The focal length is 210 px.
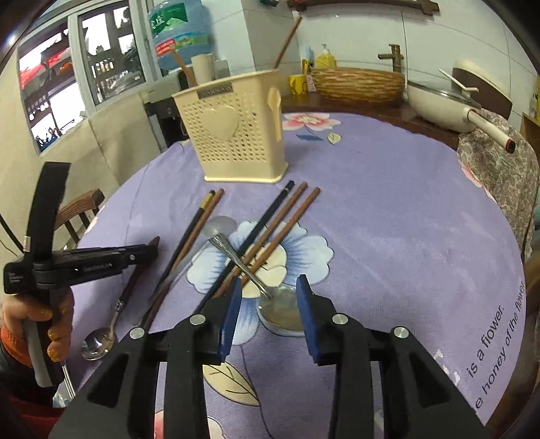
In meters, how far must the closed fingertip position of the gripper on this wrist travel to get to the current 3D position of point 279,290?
0.04

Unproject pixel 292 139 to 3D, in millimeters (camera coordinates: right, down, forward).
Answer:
(46, -177, 393)

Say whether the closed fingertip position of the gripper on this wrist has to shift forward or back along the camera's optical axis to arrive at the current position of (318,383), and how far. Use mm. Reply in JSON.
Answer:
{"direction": "back", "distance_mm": 23}

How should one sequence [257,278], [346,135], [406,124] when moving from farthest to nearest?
[406,124], [346,135], [257,278]

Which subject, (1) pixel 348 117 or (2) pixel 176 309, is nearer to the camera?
(2) pixel 176 309

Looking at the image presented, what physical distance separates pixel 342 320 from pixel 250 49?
0.97 m

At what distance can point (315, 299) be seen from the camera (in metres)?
0.09

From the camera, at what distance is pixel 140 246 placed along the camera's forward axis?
0.635ft

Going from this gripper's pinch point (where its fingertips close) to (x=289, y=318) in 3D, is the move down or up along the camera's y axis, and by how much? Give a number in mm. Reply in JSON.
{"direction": "down", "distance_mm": 33}

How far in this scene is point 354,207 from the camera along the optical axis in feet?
0.73

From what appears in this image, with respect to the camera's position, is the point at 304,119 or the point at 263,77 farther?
the point at 304,119

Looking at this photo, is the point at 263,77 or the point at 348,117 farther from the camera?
the point at 348,117

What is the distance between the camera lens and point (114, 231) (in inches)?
10.78

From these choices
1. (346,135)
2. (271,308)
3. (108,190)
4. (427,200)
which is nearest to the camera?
(271,308)

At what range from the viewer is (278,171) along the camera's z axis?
11.30 inches

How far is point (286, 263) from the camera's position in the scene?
7.36 inches

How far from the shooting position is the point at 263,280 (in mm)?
179

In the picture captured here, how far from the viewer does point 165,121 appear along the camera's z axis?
2.764ft

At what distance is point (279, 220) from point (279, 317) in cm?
10.9

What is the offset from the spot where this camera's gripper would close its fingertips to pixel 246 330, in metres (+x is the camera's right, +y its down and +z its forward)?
(-0.019, 0.043, 0.017)

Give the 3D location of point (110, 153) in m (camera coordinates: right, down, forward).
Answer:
(-0.772, -0.361, 0.738)

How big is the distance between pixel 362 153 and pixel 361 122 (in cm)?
19.1

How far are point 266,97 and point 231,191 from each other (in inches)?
5.45

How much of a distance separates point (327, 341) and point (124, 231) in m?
0.32

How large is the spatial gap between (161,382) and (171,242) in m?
0.16

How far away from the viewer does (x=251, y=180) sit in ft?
0.97

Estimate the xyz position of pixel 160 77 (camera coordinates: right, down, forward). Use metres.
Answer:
(-0.593, -0.817, 0.786)
